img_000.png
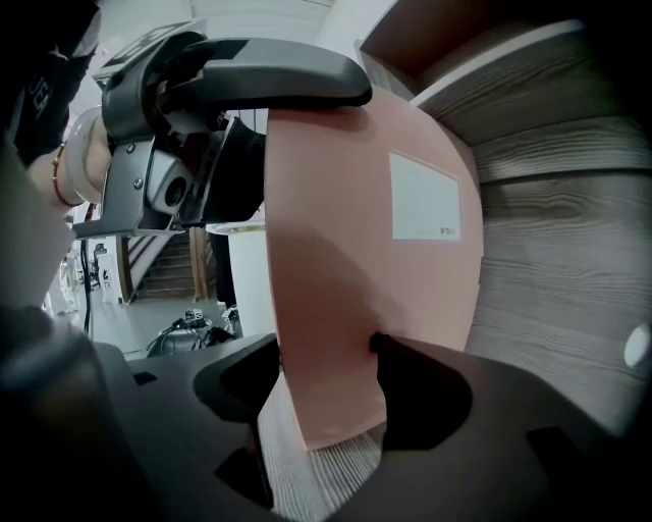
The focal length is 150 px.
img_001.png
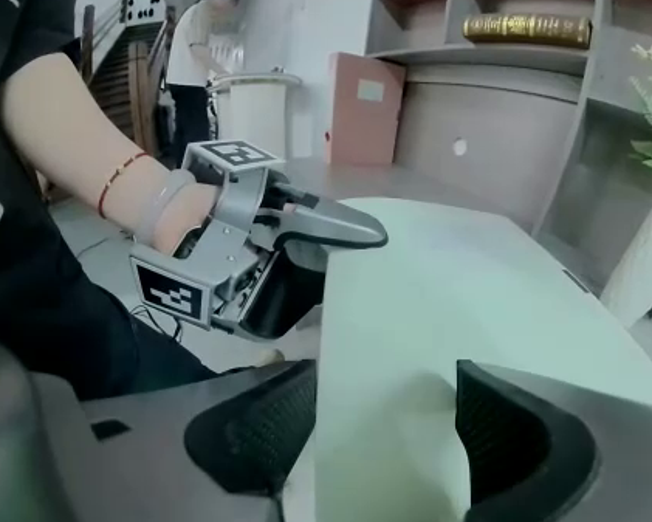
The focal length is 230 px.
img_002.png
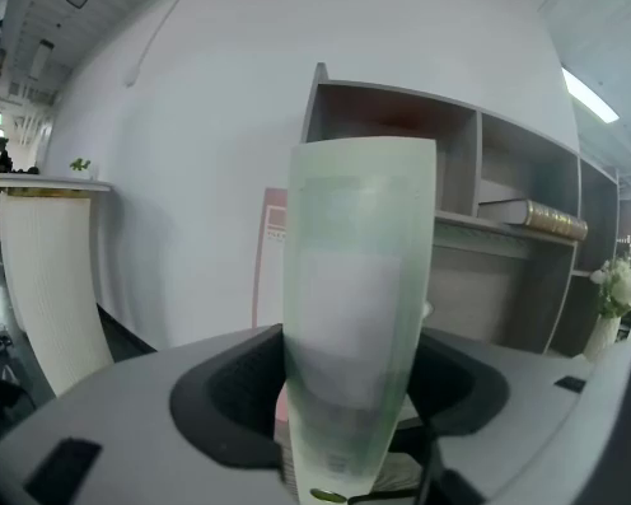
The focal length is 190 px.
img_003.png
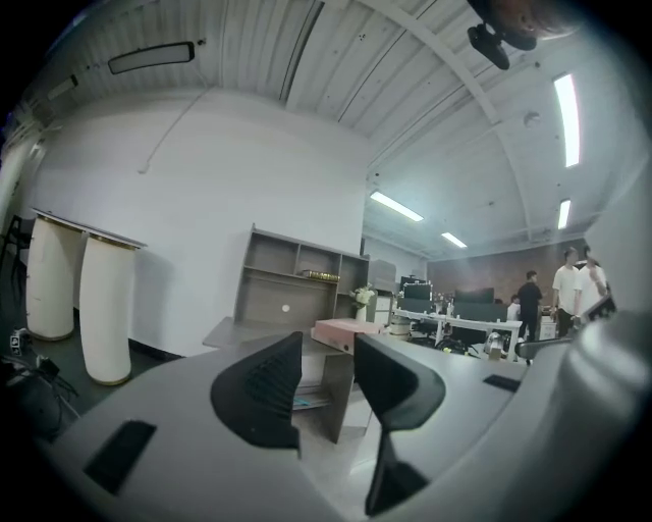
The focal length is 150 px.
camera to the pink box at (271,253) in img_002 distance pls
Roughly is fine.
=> Approximately 201 mm.
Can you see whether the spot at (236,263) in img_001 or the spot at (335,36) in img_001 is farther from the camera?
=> The spot at (335,36) in img_001.
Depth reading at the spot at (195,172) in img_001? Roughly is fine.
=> Approximately 192 mm.
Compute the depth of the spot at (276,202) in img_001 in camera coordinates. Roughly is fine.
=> Approximately 184 mm.
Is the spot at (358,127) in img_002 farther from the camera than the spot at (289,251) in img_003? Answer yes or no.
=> No.
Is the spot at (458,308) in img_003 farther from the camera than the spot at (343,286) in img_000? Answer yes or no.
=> Yes.
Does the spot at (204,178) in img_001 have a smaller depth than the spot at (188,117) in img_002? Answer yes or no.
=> Yes.
